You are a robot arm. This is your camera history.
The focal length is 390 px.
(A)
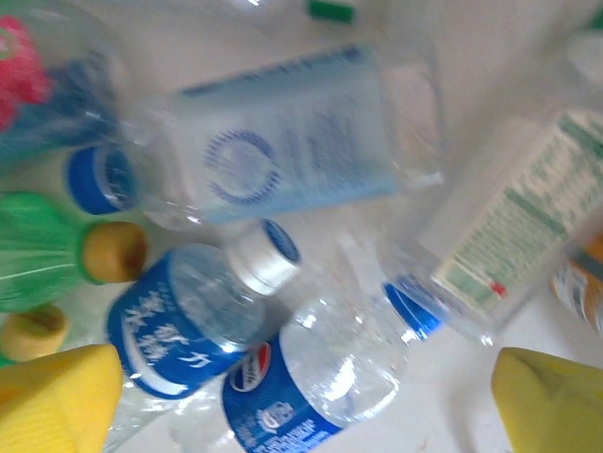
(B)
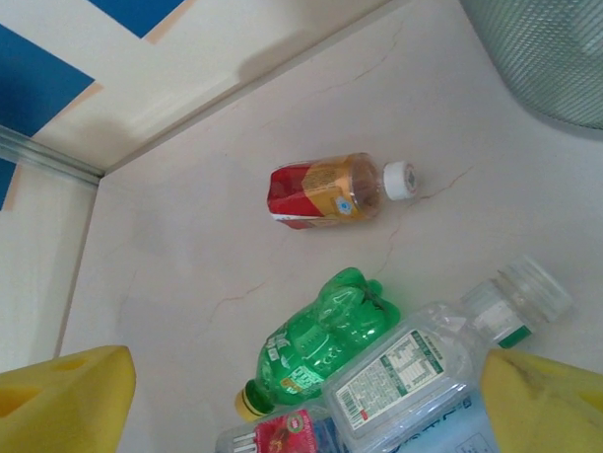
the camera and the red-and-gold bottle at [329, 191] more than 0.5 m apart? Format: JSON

{"estimate": false}

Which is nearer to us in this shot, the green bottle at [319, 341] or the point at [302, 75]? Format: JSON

{"estimate": "green bottle at [319, 341]"}

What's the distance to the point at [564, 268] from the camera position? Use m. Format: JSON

{"estimate_m": 0.249}

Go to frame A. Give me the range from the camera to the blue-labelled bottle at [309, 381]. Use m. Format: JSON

{"estimate_m": 0.174}

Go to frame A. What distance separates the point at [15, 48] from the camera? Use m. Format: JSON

{"estimate_m": 0.154}

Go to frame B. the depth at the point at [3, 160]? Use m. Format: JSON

{"estimate_m": 0.710}

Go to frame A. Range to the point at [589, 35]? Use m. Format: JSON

{"estimate_m": 0.167}

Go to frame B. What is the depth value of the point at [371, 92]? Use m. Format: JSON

{"estimate_m": 0.400}

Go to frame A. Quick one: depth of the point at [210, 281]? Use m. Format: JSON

{"estimate_m": 0.175}

